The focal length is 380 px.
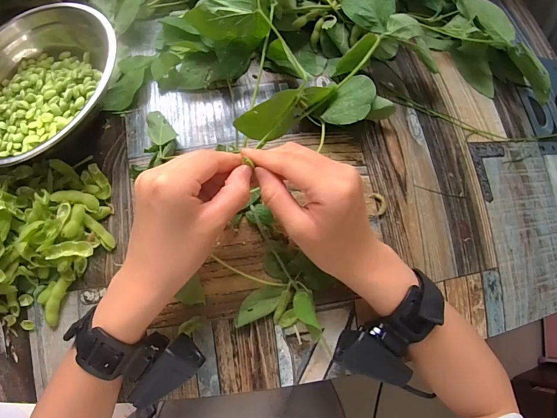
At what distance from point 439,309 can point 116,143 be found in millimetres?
324

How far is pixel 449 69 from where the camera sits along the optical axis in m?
0.41

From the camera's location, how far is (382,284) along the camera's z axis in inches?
10.64

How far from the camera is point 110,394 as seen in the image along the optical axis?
0.25 meters

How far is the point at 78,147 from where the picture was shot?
327 mm

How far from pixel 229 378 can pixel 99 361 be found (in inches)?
4.68

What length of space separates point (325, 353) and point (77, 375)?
8.17 inches

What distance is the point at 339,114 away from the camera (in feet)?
1.10

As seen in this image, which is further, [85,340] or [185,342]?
[185,342]

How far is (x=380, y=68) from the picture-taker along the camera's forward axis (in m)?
0.40

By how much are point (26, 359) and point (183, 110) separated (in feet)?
0.96

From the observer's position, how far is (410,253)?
1.130 feet

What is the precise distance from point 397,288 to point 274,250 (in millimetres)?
110

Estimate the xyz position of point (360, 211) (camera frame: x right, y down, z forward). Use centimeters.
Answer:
(5.6, 0.1, 25.1)

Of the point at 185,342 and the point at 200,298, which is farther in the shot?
the point at 200,298

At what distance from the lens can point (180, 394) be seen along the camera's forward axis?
0.939 ft

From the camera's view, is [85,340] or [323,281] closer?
[85,340]

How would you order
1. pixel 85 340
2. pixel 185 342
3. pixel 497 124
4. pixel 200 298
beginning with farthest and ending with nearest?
pixel 497 124 → pixel 200 298 → pixel 185 342 → pixel 85 340

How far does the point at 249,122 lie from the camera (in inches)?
12.19

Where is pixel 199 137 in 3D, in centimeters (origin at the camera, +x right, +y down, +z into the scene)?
(-7.4, -6.9, 35.0)

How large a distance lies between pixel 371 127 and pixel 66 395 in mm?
370

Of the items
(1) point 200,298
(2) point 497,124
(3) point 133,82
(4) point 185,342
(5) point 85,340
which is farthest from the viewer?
(2) point 497,124

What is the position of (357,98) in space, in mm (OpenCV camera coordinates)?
(78, -104, 339)
